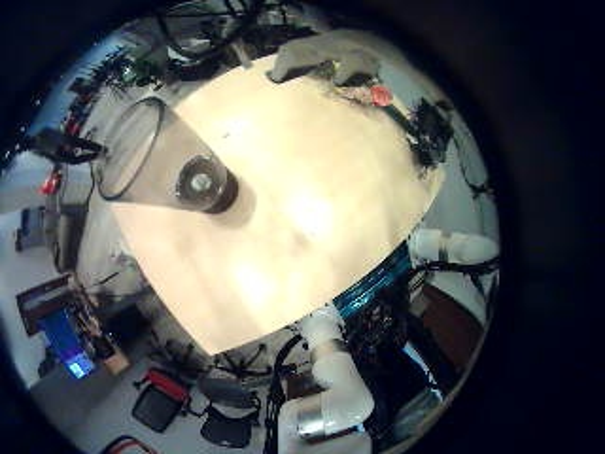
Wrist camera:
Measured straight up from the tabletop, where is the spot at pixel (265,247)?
about 0.0 centimetres

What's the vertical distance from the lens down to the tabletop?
about 33.2 centimetres

